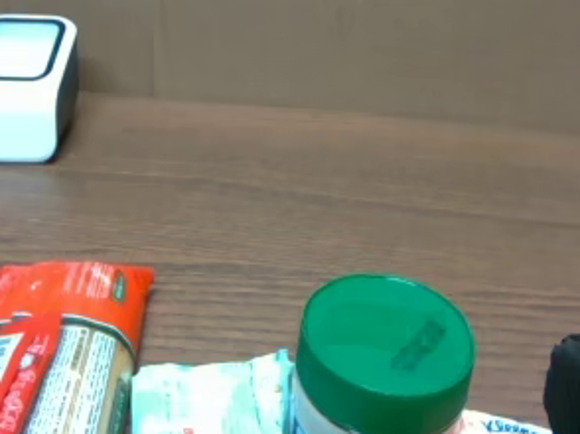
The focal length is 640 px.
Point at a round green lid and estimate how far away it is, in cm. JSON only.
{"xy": [387, 348], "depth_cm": 23.2}
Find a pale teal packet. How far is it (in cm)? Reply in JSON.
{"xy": [206, 421], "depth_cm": 27.2}
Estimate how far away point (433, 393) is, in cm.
21.6
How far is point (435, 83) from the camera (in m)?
0.600
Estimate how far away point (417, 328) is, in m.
0.239
